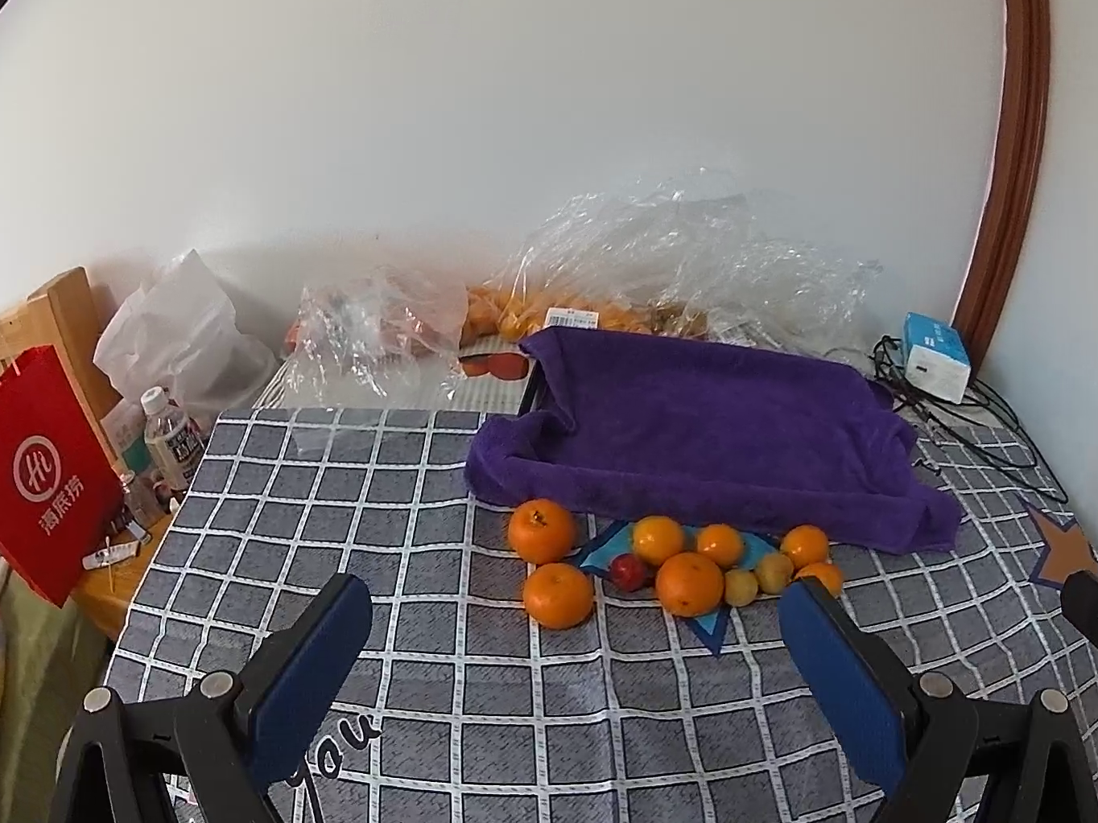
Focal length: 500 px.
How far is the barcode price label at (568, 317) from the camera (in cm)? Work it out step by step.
True size ≈ 5.6 cm
Endpoints: (546, 317), (598, 319)
Size in the image = sqrt((598 - 546)^2 + (319 - 317)^2) = 52 px
Distance from the camera = focal length * true size / size in the image = 500 * 5.6 / 52 = 53.8 cm
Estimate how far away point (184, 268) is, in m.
0.411
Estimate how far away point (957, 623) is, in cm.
26.5
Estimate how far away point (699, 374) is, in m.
0.483
